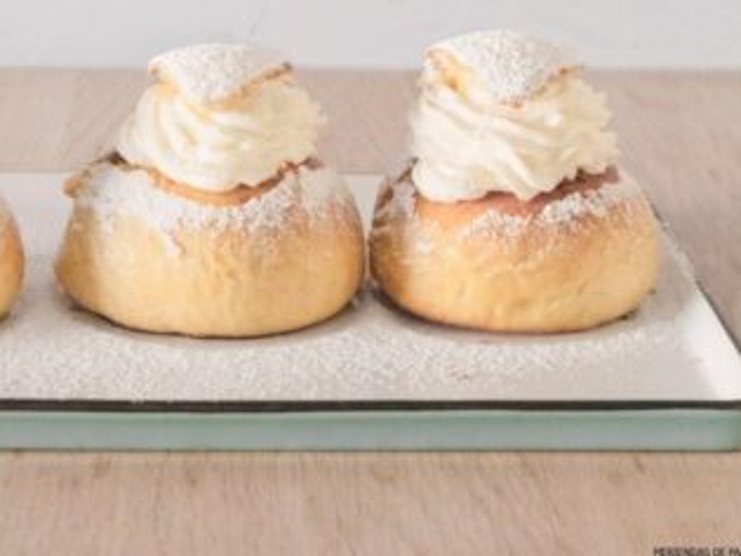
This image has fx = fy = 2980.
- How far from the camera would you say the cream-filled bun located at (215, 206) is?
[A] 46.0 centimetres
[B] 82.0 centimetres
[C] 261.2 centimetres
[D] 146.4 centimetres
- B
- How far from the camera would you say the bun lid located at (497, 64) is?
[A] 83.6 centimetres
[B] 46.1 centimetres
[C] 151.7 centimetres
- A
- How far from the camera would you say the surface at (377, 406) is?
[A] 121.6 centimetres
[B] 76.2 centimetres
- B
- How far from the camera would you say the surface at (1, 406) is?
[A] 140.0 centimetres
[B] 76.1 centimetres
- B
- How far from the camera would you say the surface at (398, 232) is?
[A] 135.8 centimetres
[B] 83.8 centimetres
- B
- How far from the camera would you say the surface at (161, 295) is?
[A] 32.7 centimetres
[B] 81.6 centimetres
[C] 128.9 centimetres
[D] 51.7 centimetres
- B
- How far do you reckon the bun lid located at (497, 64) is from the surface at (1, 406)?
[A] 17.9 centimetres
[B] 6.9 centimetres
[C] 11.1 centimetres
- A
